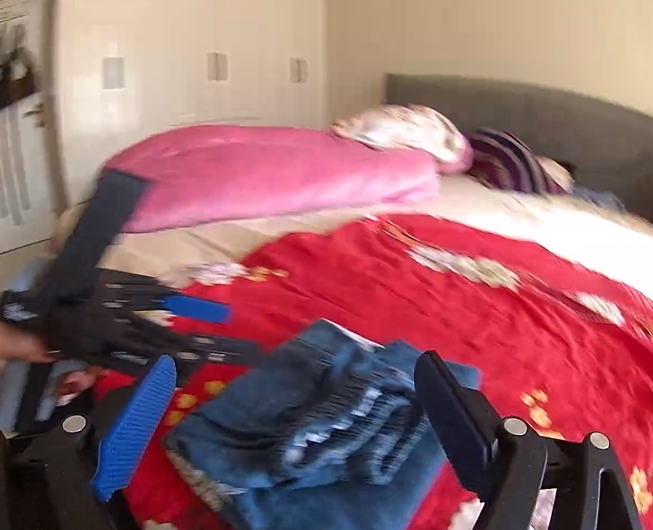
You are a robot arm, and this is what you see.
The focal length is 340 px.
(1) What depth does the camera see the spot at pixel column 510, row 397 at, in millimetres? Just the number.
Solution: 291
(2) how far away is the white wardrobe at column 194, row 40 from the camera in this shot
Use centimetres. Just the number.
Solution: 188.9
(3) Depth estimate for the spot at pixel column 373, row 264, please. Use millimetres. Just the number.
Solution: 531
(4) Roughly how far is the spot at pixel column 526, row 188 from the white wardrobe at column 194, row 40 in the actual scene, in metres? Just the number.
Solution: 2.294
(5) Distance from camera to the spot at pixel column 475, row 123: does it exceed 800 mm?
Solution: Yes.
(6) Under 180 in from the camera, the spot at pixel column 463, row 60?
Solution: Yes.
